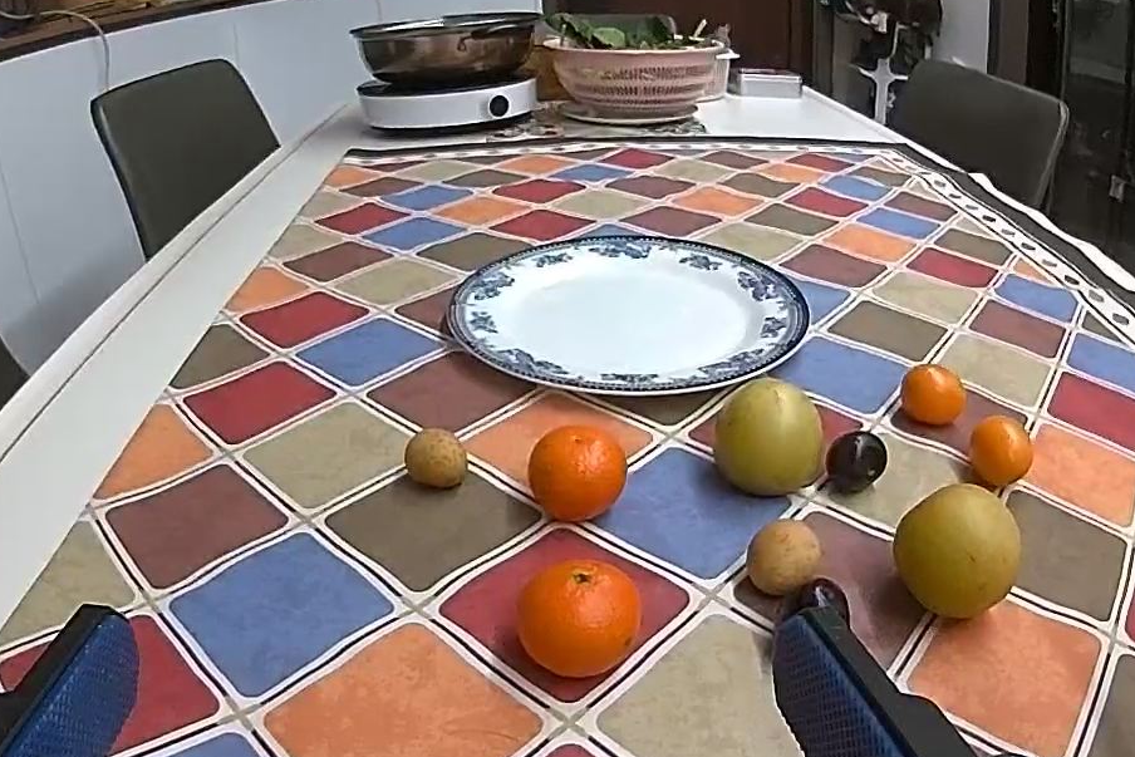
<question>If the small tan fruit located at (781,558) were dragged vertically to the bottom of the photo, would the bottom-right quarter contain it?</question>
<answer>yes</answer>
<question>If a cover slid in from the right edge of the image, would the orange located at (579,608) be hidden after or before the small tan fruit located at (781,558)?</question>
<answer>after</answer>
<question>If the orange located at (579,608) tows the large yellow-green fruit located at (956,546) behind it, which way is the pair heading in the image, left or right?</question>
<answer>left</answer>
